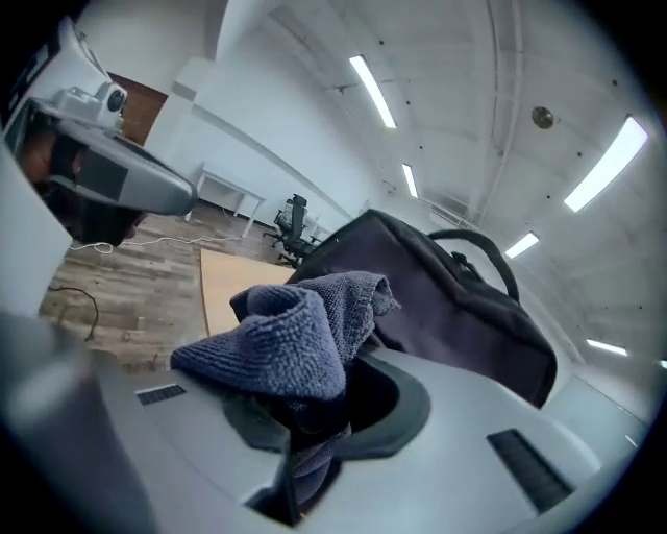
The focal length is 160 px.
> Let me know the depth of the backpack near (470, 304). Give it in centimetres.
About 13.4 cm
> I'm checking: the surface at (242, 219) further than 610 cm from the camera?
Nope
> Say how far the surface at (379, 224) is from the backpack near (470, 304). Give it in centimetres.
About 13.5 cm
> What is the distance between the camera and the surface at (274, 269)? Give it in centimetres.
About 70.9 cm
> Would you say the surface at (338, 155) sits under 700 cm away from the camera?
Yep
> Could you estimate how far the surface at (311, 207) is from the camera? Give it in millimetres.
About 3924 mm
